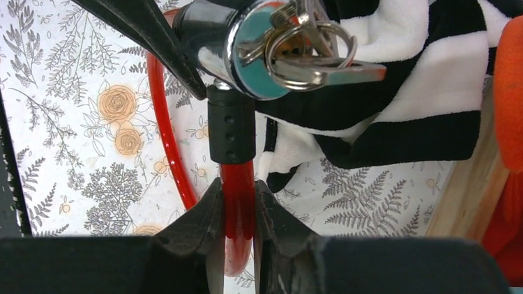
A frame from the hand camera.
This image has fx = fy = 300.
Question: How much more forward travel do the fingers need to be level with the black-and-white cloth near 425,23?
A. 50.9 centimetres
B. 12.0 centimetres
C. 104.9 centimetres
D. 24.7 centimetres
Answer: B

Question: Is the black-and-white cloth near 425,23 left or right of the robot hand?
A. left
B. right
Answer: B

